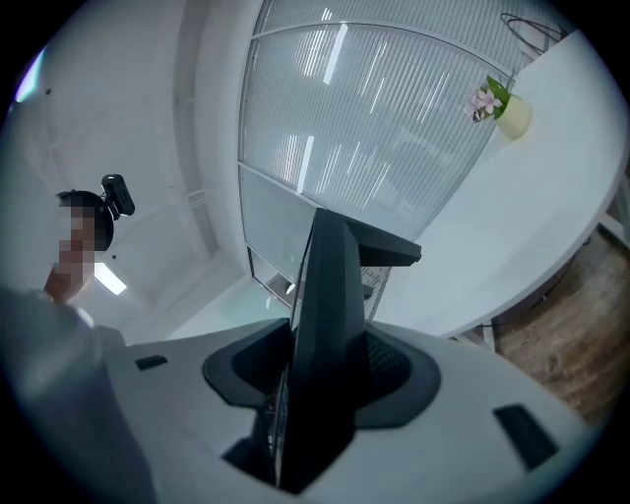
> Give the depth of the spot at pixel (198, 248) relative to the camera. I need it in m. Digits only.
2.403
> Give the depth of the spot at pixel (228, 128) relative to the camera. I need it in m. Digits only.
1.032
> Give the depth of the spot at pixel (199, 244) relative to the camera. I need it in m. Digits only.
2.365
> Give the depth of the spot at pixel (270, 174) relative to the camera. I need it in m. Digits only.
1.079
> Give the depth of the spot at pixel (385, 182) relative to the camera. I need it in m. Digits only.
0.690
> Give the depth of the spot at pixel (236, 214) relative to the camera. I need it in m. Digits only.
1.659
